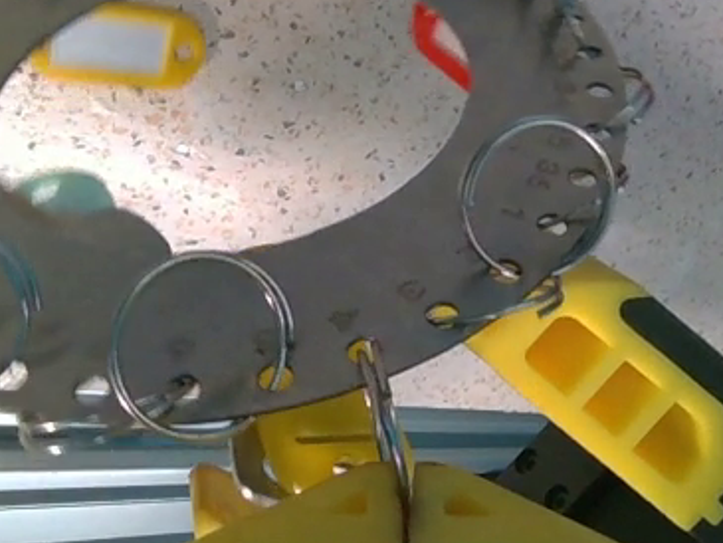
From the camera's point of view, is the reddish key @ 438,52 or the yellow key @ 119,46 farther away? The reddish key.
From the camera's point of view, is the spot at 537,294 or the spot at 510,442 farther away? The spot at 510,442.
From the camera's point of view, is the spot at 553,427 or the spot at 117,538 farther away? The spot at 117,538.
